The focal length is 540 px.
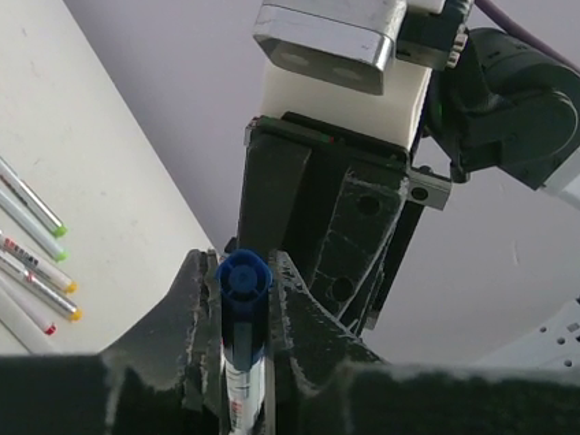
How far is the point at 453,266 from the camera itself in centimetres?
74.4

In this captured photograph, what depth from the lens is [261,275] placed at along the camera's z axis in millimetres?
117

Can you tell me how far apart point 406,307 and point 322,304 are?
58.8 centimetres

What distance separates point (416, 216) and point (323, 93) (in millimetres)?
62

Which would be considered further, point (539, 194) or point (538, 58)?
point (539, 194)

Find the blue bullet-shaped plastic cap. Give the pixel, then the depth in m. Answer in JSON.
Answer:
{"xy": [244, 270], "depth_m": 0.116}

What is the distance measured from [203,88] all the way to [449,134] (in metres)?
0.53

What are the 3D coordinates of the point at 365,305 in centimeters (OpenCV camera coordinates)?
(3.1, 3.7, 22.9)

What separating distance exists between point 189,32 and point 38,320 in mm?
508

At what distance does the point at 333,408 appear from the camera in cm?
4.5

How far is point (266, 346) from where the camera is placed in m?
0.13

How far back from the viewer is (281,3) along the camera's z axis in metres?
0.15

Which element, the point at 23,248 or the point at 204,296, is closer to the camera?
the point at 204,296

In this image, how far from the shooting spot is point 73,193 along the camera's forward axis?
472mm

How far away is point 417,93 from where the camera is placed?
7.16 inches

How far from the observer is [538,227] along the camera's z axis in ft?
2.37

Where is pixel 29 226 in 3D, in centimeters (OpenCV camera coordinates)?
(-19.3, 0.7, 38.3)

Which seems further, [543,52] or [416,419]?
[543,52]
